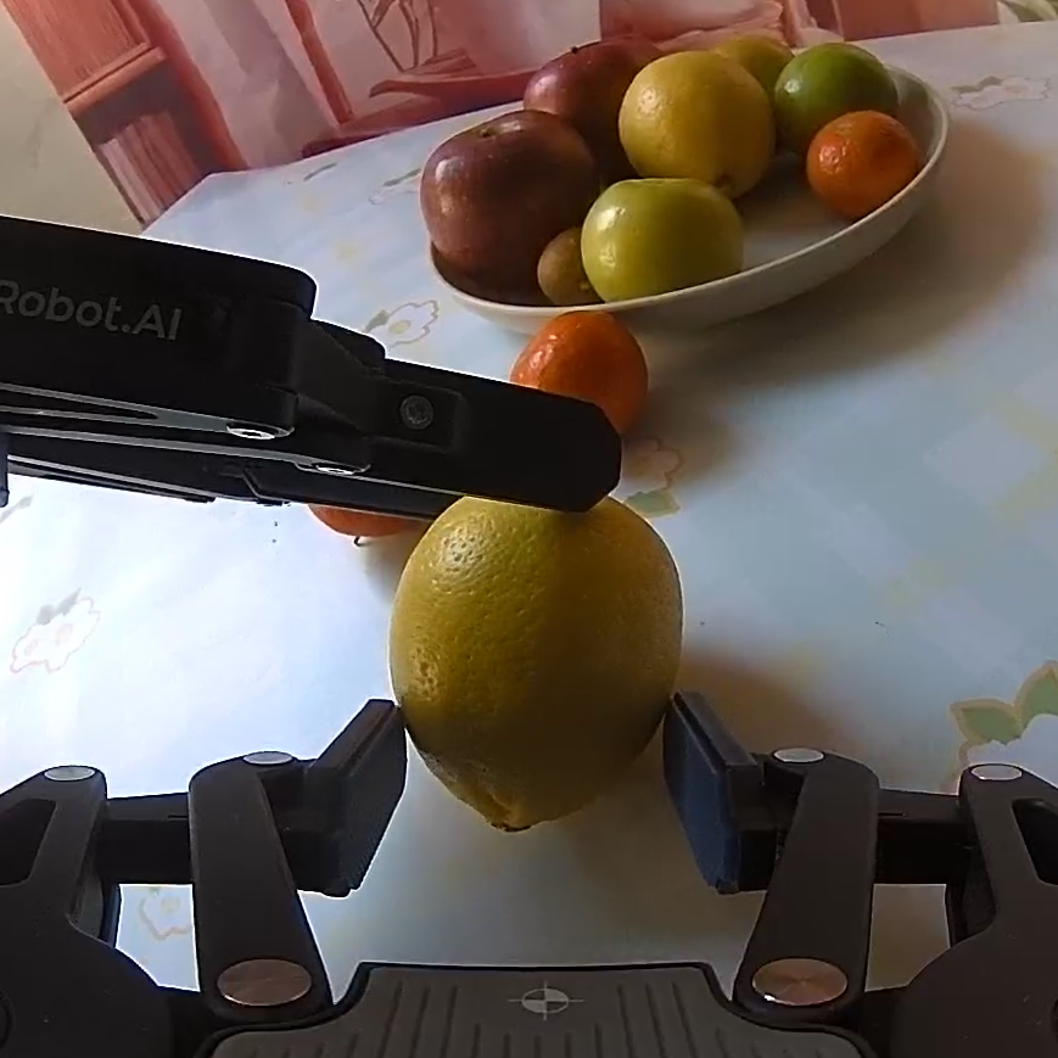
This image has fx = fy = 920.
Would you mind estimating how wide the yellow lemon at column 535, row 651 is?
4.5cm.

